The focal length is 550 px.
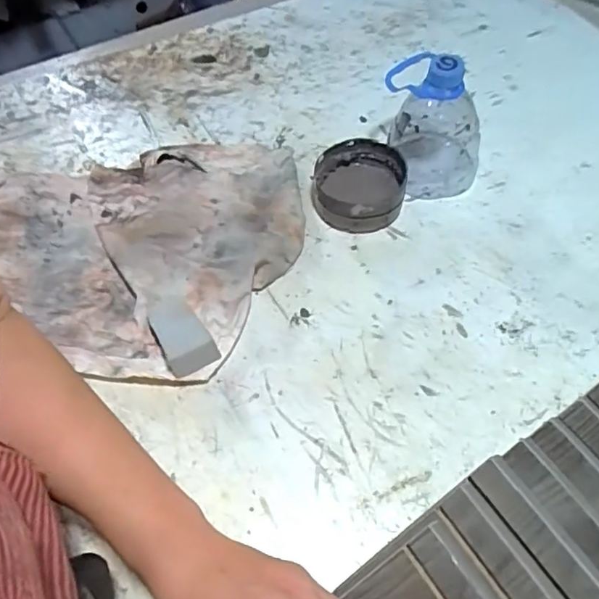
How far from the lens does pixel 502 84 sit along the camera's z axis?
2.251 ft

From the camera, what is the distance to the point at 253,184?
0.573m

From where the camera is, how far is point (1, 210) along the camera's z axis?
21.56 inches

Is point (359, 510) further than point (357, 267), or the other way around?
point (357, 267)

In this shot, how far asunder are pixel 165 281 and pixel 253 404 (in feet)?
0.483

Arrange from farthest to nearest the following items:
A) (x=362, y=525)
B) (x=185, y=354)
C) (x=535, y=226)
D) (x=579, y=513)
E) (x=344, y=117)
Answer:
(x=344, y=117) > (x=535, y=226) > (x=185, y=354) > (x=362, y=525) > (x=579, y=513)

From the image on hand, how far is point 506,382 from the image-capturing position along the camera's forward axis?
453 millimetres

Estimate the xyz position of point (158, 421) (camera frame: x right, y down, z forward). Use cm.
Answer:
(-11.3, 9.9, 44.0)

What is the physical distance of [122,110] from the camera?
2.219 feet

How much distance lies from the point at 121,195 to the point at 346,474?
352 mm

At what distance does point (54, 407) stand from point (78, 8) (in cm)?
163.1

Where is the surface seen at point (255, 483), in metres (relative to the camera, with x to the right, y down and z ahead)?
(-0.033, 0.140, 0.410)

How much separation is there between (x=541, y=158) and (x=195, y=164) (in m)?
0.384

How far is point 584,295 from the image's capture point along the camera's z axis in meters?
0.501

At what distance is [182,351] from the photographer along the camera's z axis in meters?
0.446

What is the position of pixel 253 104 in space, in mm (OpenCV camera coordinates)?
(-55, -236, 681)

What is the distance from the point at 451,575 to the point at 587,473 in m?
0.098

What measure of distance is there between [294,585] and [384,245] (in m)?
0.342

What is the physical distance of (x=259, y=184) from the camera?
57.1 centimetres

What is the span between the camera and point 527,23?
74.5cm

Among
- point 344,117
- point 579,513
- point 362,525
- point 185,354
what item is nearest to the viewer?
point 579,513

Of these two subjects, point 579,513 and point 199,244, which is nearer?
point 579,513

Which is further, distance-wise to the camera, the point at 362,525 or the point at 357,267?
the point at 357,267
